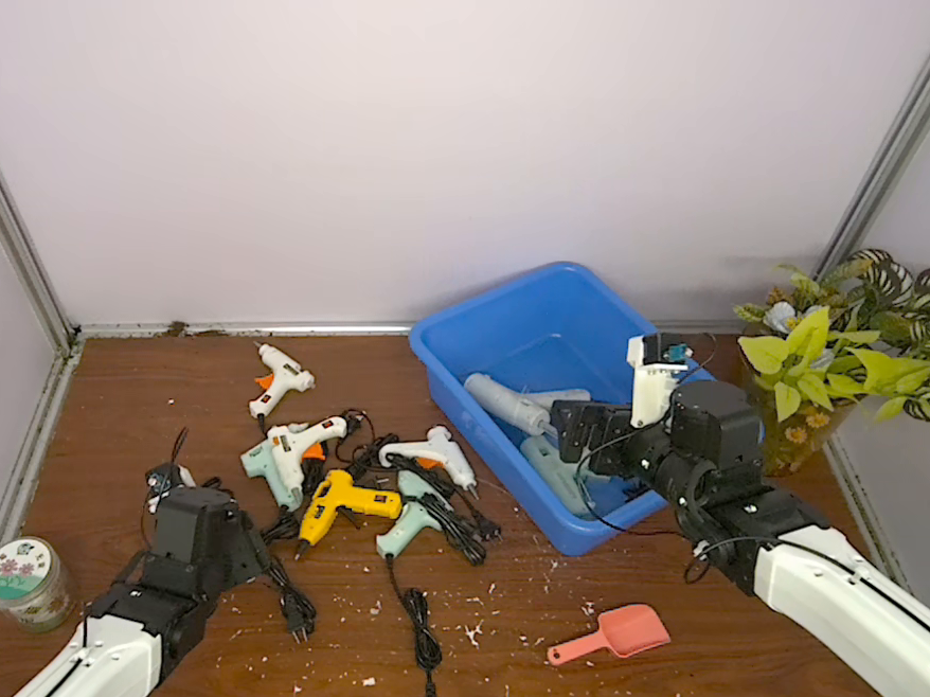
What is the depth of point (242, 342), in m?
1.258
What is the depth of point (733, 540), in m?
0.605
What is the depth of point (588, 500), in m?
0.988
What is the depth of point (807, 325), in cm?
87.5
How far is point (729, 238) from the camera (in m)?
1.135
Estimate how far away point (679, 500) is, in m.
0.672
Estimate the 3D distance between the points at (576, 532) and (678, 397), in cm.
27.2
